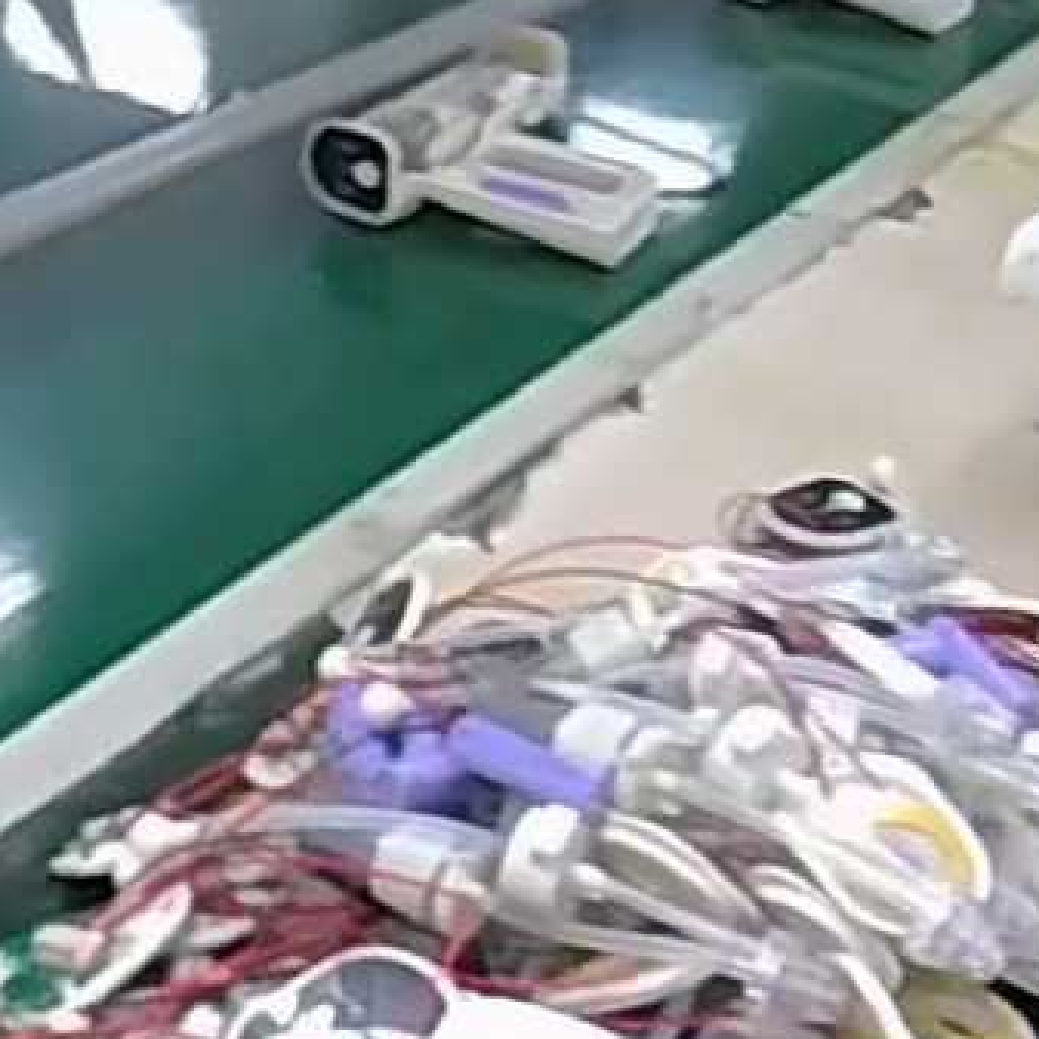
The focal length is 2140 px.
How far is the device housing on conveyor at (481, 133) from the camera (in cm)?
119.9
